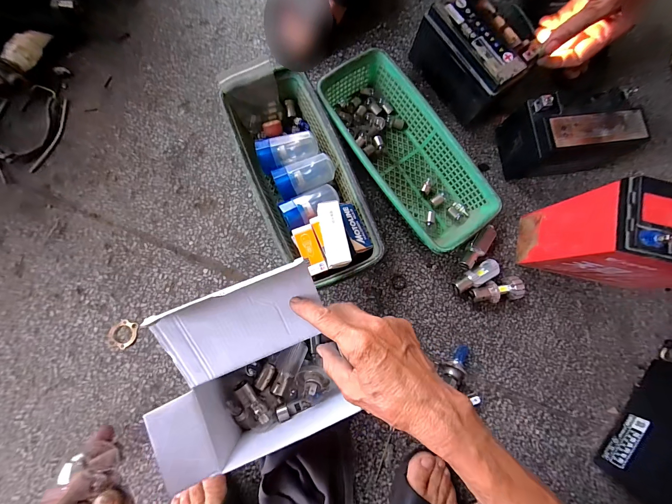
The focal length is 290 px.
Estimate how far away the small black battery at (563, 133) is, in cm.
43.2
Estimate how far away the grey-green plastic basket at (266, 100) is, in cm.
40.3
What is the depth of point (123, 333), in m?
0.390
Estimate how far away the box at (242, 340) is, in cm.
32.6
